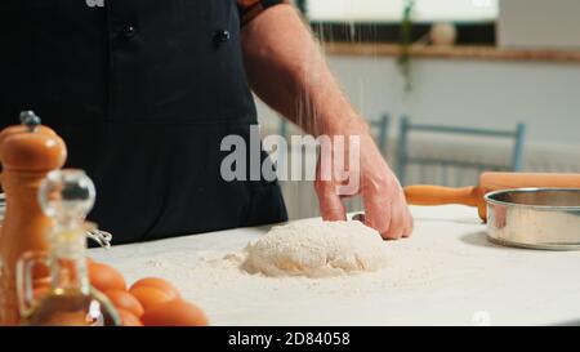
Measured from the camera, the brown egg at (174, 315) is 154 cm away.
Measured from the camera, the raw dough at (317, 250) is 189 cm away.
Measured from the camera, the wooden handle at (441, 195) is 226 cm away.
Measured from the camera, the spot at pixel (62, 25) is 211 cm away.
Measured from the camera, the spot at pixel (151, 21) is 219 cm away.
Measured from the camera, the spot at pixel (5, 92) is 209 cm away.
